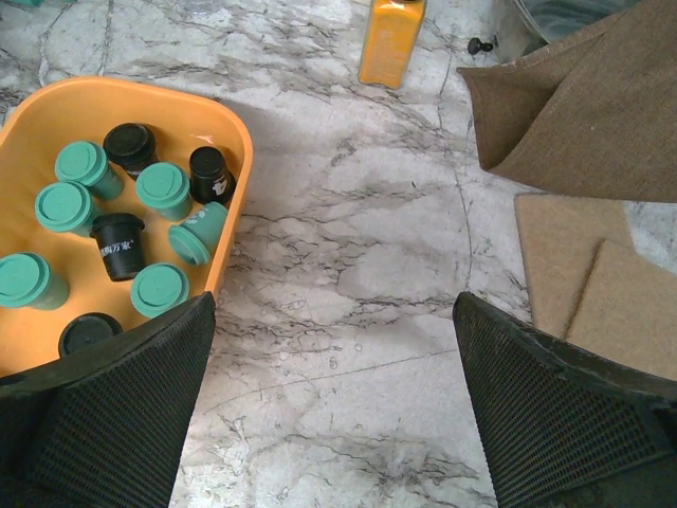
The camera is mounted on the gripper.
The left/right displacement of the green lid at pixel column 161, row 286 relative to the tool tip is 11.0 cm to the left.
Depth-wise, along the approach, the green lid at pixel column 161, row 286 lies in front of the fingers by 7.4 cm.
